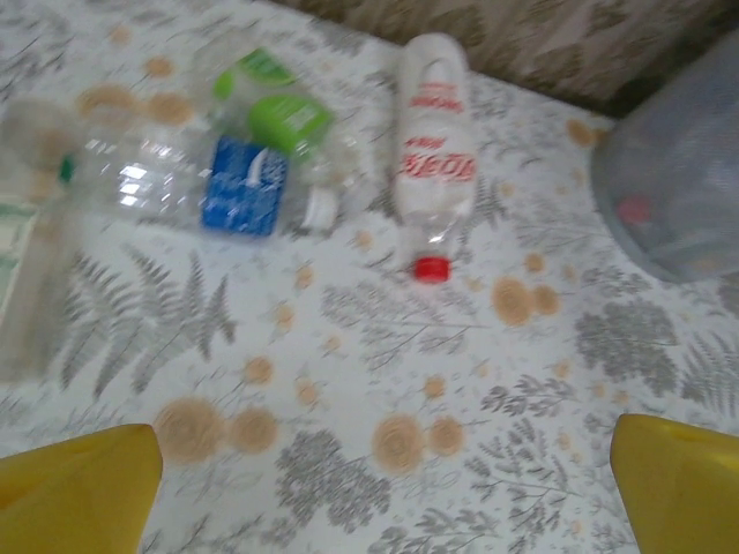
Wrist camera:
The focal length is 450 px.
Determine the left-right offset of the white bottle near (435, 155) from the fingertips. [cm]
Maybe 5.0 cm right.
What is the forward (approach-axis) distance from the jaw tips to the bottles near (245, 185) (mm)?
Something like 209 mm.
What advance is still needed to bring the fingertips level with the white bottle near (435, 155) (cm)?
Still 32.1 cm.
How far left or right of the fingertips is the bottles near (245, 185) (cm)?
About 8.3 cm left, I think.
